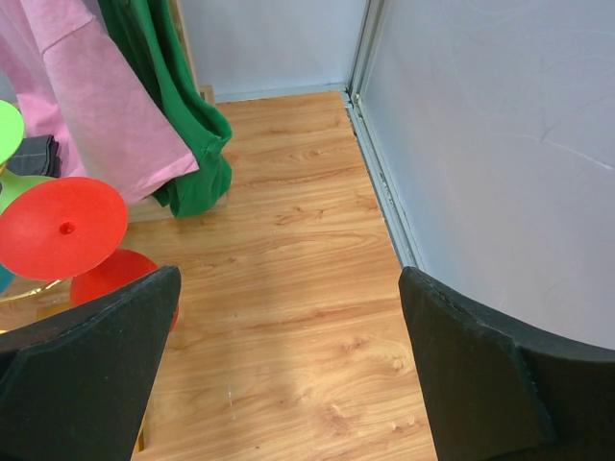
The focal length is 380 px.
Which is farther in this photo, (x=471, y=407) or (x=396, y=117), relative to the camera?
(x=396, y=117)

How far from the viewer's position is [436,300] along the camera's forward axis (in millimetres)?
110

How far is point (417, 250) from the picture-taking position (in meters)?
0.65

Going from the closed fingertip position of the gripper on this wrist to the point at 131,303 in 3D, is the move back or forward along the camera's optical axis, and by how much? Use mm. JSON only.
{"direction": "back", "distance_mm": 39}

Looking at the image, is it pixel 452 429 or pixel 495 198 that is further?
pixel 495 198

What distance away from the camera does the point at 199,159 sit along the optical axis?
0.42 metres

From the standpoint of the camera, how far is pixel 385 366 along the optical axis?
53.5 centimetres

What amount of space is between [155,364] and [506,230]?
42.3 centimetres

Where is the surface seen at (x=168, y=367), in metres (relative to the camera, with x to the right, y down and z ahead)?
(-0.188, 0.192, 0.513)

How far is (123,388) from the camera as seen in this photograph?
0.10 meters

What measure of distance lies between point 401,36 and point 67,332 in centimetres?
65.3

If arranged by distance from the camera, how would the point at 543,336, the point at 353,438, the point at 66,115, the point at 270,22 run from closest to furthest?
1. the point at 543,336
2. the point at 66,115
3. the point at 353,438
4. the point at 270,22

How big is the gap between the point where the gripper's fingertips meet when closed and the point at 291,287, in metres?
0.43

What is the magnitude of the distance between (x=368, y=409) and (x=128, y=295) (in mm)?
479

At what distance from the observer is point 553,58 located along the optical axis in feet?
1.10

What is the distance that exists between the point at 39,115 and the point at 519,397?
0.78 meters

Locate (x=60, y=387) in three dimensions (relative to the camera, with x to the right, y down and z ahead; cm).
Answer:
(-5.1, 3.4, 7.8)

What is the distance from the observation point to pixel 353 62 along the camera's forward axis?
765mm

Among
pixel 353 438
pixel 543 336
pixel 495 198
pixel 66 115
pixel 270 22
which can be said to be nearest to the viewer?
pixel 543 336

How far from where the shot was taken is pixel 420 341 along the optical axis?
0.414 ft

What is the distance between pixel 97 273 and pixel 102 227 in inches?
2.96

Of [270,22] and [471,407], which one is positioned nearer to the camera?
[471,407]

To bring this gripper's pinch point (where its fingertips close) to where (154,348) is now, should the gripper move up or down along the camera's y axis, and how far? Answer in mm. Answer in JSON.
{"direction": "down", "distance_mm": 21}

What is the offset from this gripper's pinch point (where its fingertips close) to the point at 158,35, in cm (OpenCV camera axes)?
(-11.3, -17.7, 15.2)

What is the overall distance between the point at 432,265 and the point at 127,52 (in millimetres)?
519

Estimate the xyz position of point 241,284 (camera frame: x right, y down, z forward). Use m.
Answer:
(-0.097, 0.087, 0.574)

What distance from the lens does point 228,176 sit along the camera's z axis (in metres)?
0.57
